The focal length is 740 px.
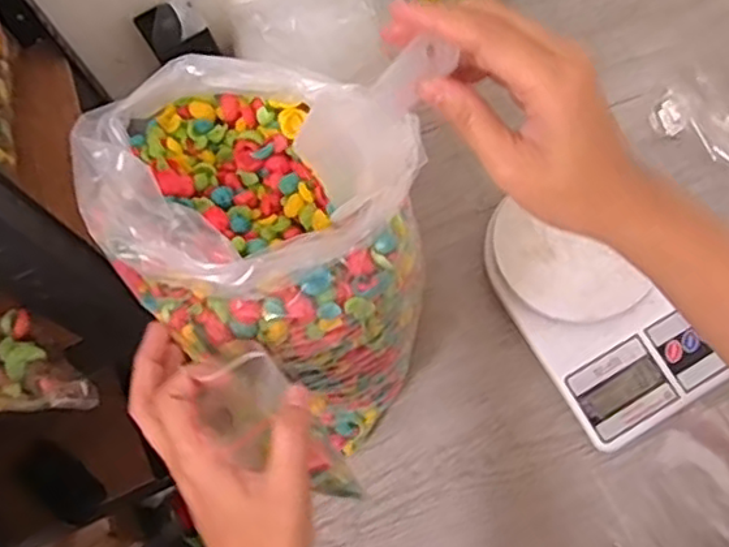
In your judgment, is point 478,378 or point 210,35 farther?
point 210,35

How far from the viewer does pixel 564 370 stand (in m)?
0.570

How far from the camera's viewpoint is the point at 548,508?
0.555 m

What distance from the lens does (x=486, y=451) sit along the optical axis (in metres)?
0.581

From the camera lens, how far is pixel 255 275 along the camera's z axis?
0.379 metres

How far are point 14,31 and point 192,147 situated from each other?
1.074 ft

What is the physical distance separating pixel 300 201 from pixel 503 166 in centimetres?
18.6

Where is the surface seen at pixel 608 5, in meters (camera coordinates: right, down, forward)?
(0.257, -0.281, 0.736)

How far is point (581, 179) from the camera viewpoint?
29.3 cm

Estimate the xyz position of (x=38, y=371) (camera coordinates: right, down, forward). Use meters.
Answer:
(-0.206, 0.061, 0.505)

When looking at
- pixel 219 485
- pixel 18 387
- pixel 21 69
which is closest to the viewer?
pixel 219 485

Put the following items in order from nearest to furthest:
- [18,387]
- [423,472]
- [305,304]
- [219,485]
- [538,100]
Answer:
[538,100] → [219,485] → [305,304] → [18,387] → [423,472]

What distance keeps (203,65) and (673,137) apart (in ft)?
1.432

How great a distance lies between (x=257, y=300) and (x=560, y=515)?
299 mm

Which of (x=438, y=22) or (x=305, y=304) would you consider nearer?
(x=438, y=22)

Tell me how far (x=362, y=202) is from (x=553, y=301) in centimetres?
23.5

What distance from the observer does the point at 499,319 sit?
2.044ft

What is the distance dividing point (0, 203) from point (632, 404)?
451 millimetres

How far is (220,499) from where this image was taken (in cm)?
36.8

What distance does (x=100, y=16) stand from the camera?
2.313 ft

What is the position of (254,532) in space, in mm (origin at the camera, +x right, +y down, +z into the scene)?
(-49, 120, 364)

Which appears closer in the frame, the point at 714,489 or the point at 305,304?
the point at 305,304

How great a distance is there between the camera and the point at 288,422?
1.166ft
